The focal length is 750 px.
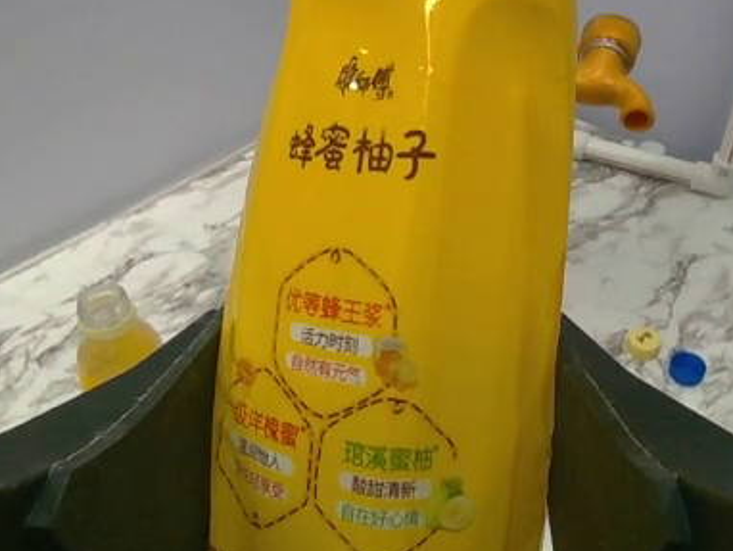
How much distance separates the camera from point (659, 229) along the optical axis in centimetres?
79.6

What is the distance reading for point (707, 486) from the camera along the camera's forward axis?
0.063 metres

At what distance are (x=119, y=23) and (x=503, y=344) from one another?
745 mm

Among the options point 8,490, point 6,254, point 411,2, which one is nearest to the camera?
point 8,490

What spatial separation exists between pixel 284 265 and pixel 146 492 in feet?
0.115

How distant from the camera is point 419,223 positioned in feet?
0.339

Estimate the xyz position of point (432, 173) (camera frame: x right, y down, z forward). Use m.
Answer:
(0.009, -0.014, 0.103)

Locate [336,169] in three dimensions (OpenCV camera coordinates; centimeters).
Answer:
(-0.4, -1.5, 10.6)

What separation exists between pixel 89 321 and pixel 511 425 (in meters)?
0.368

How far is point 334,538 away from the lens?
0.352ft

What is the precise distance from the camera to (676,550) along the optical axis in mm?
65

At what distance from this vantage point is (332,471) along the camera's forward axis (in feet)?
0.353

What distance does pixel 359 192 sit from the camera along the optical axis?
105 mm

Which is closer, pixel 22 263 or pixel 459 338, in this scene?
pixel 459 338

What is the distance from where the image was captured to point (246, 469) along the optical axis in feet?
0.378

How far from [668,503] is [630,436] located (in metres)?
0.020

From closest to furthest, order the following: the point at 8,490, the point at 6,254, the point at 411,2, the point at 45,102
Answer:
the point at 8,490
the point at 411,2
the point at 45,102
the point at 6,254

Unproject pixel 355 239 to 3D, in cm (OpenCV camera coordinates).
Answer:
(-0.1, -0.5, 10.5)

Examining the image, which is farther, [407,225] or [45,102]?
[45,102]

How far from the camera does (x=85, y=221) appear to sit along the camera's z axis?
836 millimetres

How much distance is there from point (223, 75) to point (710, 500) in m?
0.881

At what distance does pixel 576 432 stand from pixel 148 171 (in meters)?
0.823
